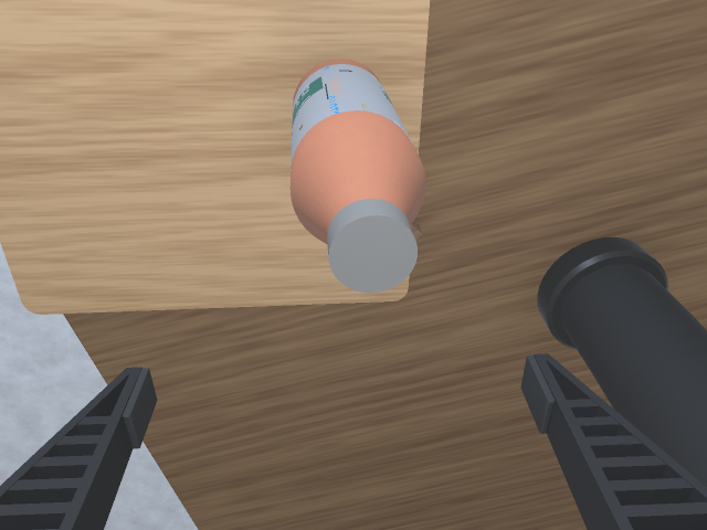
distance from camera to pixel (230,380) (inches): 17.6
which nearer the bottle at (355,175) vs pixel (377,39): bottle at (355,175)
real distance the bottle at (355,175) to pixel (230,380) (inches): 11.4
estimated 3D distance, pixel (114,135) to pixel (446,104) (inches): 7.9
camera range to pixel (446,104) (inches): 13.6
range to pixel (684,286) (inches): 17.2
